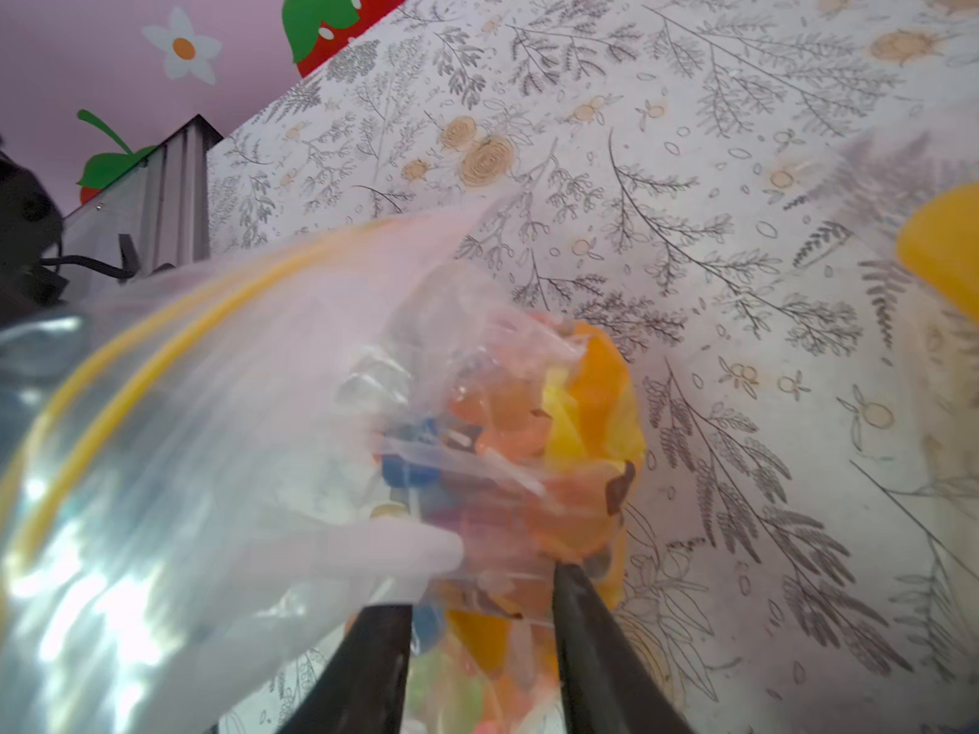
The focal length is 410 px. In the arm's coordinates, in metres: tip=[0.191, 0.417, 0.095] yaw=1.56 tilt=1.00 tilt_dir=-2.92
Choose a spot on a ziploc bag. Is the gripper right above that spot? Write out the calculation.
Ziploc bag: at (965, 192)
Going straight down, the gripper lands at: (550, 595)
Gap right in the image ≈ 0.147 m
Gap up in the image ≈ 0.105 m
Image right, in the arm's axes = (cos(yaw), sin(yaw)) = (cos(1.56), sin(1.56)) = (0.011, 1.000)
Image up, in the arm's axes = (-sin(yaw), cos(yaw)) = (-1.000, 0.011)
Move = gap right × image right + gap up × image up = 0.147 × (0.011, 1.000) + 0.105 × (-1.000, 0.011) = (-0.103, 0.148) m
Goal = tip + move = (0.191, 0.417) + (-0.103, 0.148) = (0.088, 0.565) m
Distance to move = √((-0.103)² + 0.148²) = 0.180 m
Lined up (within 0.02 m)? 0.180 ≥ 0.02, so no
